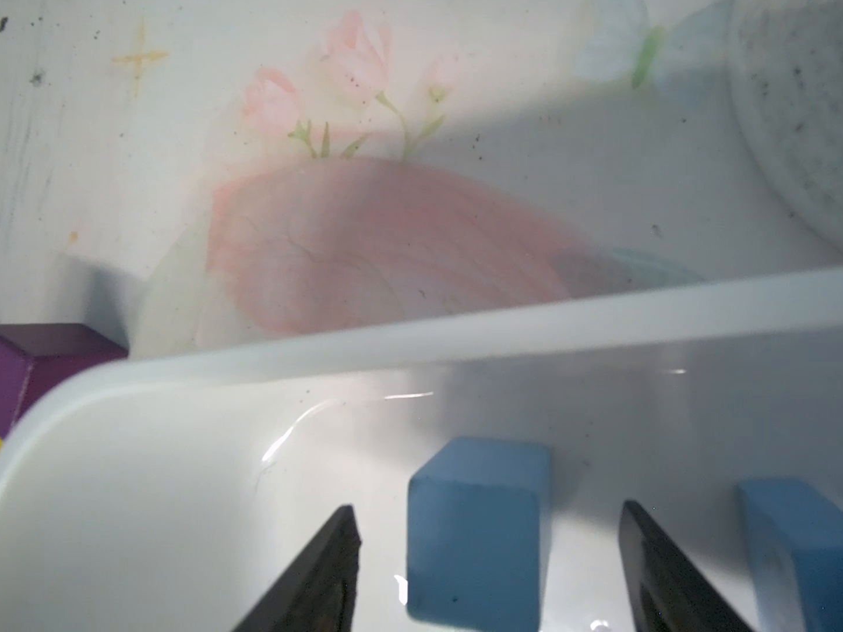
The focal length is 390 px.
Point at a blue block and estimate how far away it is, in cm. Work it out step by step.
Location: (476, 532)
Endpoints: (407, 532), (546, 537)
Size in pixels = √((546 - 407)² + (537 - 532)²) = 139 px
Physical size ≈ 3.0 cm
Depth = focal length × physical size / size in pixels = 390 × 3.0 / 139 = 8.4 cm
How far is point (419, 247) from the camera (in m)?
0.124
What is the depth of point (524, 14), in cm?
11.9
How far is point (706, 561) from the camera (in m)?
0.098
